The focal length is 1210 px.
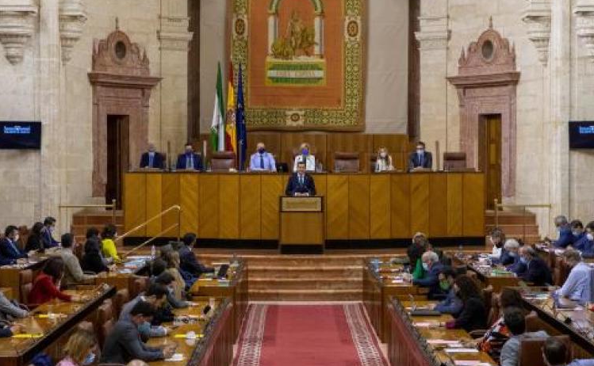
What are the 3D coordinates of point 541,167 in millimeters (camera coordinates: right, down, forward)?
(4512, -285, 22262)

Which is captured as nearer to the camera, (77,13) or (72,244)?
(72,244)

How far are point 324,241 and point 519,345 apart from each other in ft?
38.7

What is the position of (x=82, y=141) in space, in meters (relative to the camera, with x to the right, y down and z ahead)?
(-4.01, -0.78, 22.68)

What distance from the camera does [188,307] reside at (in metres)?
12.9

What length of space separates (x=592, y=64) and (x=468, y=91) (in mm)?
4380

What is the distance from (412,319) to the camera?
38.3 ft

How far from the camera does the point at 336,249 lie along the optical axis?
2077 cm

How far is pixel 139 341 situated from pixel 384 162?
1340cm

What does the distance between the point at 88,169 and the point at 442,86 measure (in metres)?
7.49

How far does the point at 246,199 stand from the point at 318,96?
5.91 metres

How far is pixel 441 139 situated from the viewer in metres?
25.0

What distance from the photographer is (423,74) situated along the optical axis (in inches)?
992

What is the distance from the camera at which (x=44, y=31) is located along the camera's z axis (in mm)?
20951

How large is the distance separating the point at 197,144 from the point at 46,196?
494 cm

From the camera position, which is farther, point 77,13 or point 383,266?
point 77,13

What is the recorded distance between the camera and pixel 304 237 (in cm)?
2012

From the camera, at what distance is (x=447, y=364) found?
9090 mm

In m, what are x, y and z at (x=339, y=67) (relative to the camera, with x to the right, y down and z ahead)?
(0.91, -2.49, 26.06)

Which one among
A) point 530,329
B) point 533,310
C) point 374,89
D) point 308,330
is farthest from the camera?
point 374,89

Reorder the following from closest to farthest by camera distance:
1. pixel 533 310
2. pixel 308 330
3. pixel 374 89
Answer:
pixel 533 310
pixel 308 330
pixel 374 89

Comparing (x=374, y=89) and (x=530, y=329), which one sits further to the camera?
(x=374, y=89)

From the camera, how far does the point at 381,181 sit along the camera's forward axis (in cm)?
2070
